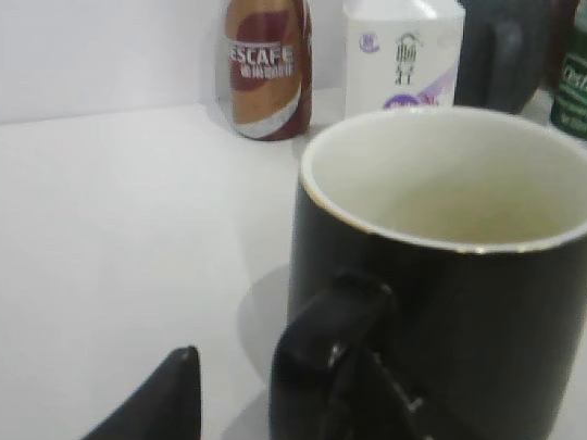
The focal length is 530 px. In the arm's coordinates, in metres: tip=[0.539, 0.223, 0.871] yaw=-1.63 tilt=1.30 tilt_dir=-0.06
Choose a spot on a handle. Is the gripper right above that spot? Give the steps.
Handle: at (323, 403)
Spot straight below the gripper: (275, 400)
Error right in the picture ≈ 0.009 m
Error up in the picture ≈ -0.006 m
Picture right, in the arm's axes = (cos(yaw), sin(yaw)) = (cos(-1.63), sin(-1.63)) = (-0.059, -0.998)
Picture up, in the arm's axes = (-sin(yaw), cos(yaw)) = (0.998, -0.059)
Move = error right · picture right + error up · picture up = 0.009 · (-0.059, -0.998) + (-0.006) · (0.998, -0.059) = (-0.007, -0.009) m
Goal = tip + move = (0.539, 0.223) + (-0.007, -0.009) = (0.532, 0.214) m
Length of the move = √((-0.007)² + (-0.009)²) = 0.011 m
Lined up (within 0.02 m)? 0.011 < 0.02, so yes
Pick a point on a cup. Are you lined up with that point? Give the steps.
Cup: at (459, 273)
Spot straight below the gripper: (275, 400)
Error right in the picture ≈ 0.038 m
Error up in the picture ≈ 0.011 m
Picture right, in the arm's axes = (cos(yaw), sin(yaw)) = (cos(-1.63), sin(-1.63)) = (-0.059, -0.998)
Picture up, in the arm's axes = (-sin(yaw), cos(yaw)) = (0.998, -0.059)
Move = error right · picture right + error up · picture up = 0.038 · (-0.059, -0.998) + 0.011 · (0.998, -0.059) = (0.009, -0.039) m
Goal = tip + move = (0.539, 0.223) + (0.009, -0.039) = (0.548, 0.184) m
Length of the move = √(0.009² + (-0.039)²) = 0.040 m
Lined up (within 0.02 m)? 0.040 ≥ 0.02, so no
